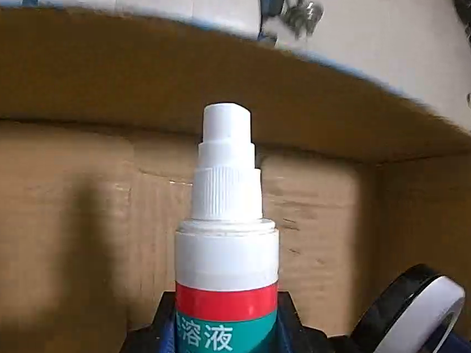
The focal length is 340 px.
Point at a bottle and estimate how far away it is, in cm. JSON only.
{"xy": [226, 247], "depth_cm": 8.9}
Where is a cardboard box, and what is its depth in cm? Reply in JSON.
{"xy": [2, 165], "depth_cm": 14.9}
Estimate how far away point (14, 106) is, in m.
0.132
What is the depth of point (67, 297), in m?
0.166
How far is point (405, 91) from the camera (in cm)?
140.1
